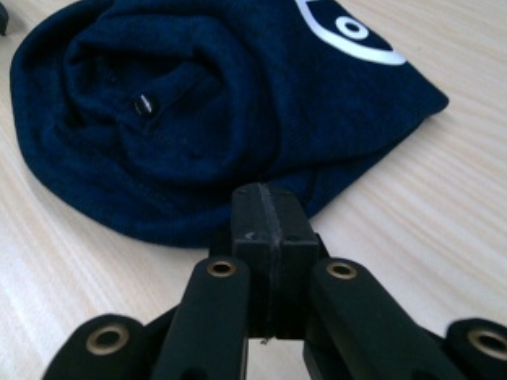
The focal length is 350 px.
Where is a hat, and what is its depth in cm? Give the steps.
Position in the image: (194, 91)
Opposite edges: (15, 118), (424, 118)
Span in the image = 424 - 15 = 409 px
True span ~ 23.2 cm
Distance from the camera = focal length * true span / span in the image = 350 * 23.2 / 409 = 19.9 cm
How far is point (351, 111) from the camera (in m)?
0.189
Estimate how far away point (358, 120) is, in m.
0.188
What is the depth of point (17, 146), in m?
0.206
